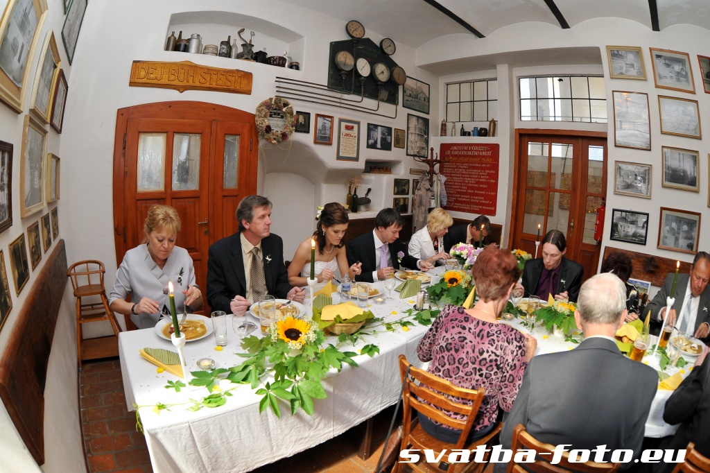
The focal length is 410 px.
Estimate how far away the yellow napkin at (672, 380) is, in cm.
224.6
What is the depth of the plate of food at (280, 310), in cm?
278.1
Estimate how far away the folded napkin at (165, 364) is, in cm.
215.8
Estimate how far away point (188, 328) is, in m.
2.552
